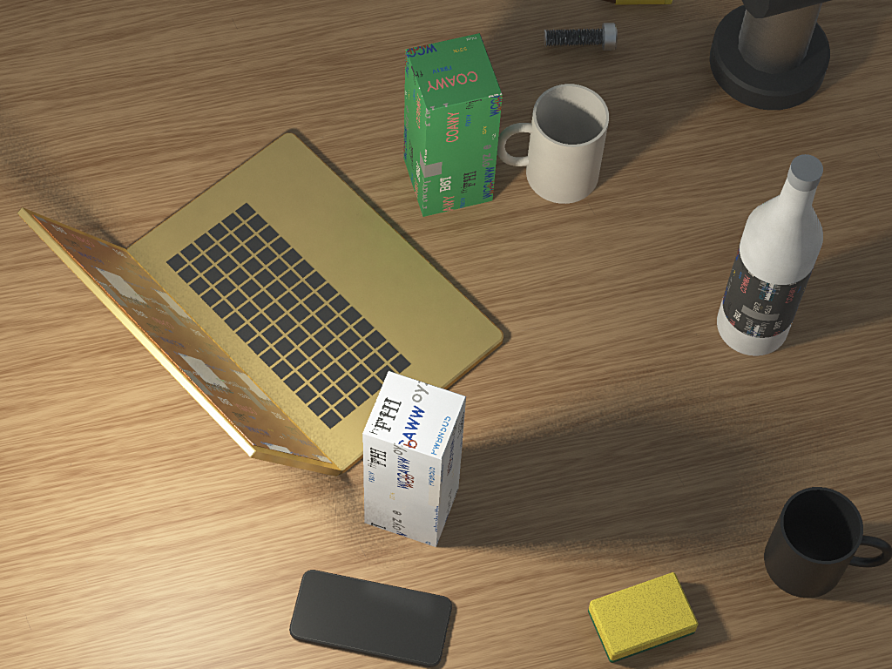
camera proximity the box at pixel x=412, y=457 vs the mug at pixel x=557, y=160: the box
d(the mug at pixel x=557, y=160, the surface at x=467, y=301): 0.6 ft
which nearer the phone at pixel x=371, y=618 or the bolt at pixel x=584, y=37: the phone
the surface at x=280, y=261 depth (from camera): 6.8 ft
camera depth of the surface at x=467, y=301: 6.8 ft
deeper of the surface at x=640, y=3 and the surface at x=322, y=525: the surface at x=640, y=3
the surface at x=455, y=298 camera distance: 6.8 ft
